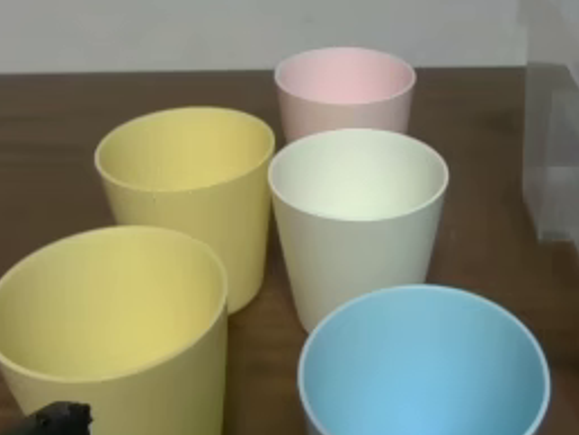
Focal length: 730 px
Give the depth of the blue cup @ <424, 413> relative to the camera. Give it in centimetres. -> 27.6 cm
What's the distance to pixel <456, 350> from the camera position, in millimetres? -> 255 mm
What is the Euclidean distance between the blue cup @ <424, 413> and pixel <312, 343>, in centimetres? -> 6.8 cm
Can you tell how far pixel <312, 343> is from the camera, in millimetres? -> 237 mm
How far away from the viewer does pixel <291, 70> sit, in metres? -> 0.413 m
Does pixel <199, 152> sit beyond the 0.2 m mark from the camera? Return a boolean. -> true
